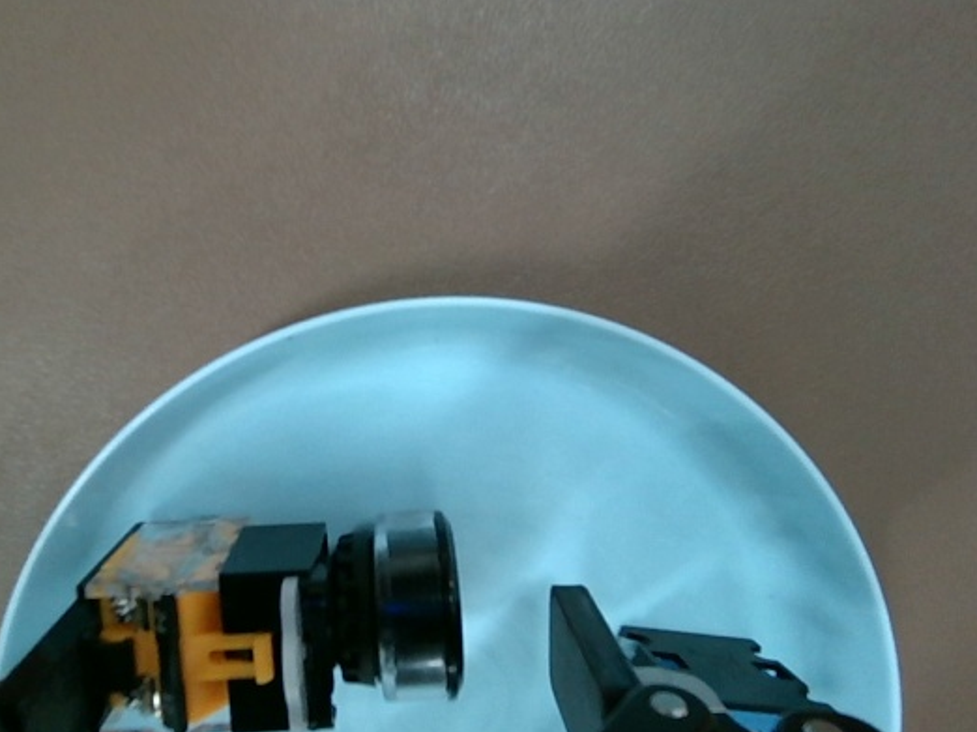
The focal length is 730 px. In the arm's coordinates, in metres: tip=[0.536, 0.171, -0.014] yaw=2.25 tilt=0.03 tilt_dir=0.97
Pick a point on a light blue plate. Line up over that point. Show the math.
Light blue plate: at (586, 453)
Spot straight below the gripper: (340, 604)
Gap right in the image ≈ 0.054 m
Gap up in the image ≈ 0.035 m
Image right, in the arm's axes = (cos(yaw), sin(yaw)) = (cos(2.25), sin(2.25)) = (-0.628, 0.778)
Image up, in the arm's axes = (-sin(yaw), cos(yaw)) = (-0.778, -0.628)
Move = gap right × image right + gap up × image up = 0.054 × (-0.628, 0.778) + 0.035 × (-0.778, -0.628) = (-0.061, 0.020) m
Goal = tip + move = (0.536, 0.171) + (-0.061, 0.020) = (0.475, 0.191) m
Distance to move = √((-0.061)² + 0.020²) = 0.064 m
Lined up to begin with (within 0.02 m)? 0.064 ≥ 0.02, so no
